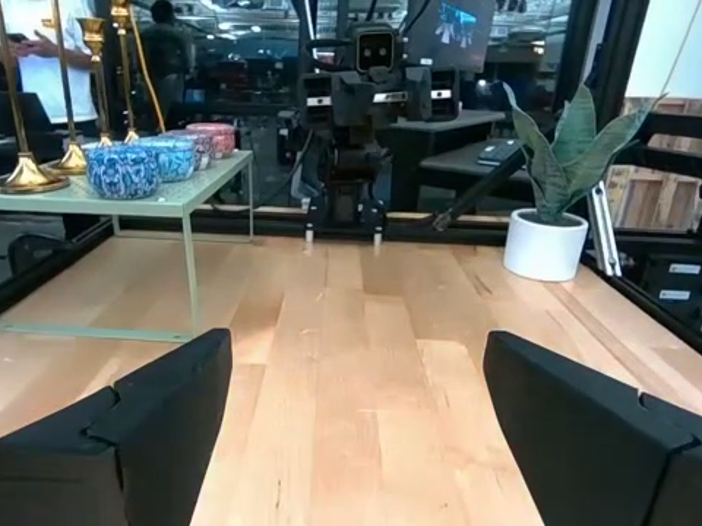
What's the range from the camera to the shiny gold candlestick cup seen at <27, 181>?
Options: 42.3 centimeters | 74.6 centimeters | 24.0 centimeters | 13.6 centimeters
42.3 centimeters
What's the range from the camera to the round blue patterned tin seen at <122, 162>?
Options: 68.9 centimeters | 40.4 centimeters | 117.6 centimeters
40.4 centimeters
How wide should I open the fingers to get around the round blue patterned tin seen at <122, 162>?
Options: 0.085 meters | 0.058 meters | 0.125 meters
0.058 meters
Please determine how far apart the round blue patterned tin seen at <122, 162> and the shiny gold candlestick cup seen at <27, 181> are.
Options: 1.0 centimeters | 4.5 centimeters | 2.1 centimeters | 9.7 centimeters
9.7 centimeters
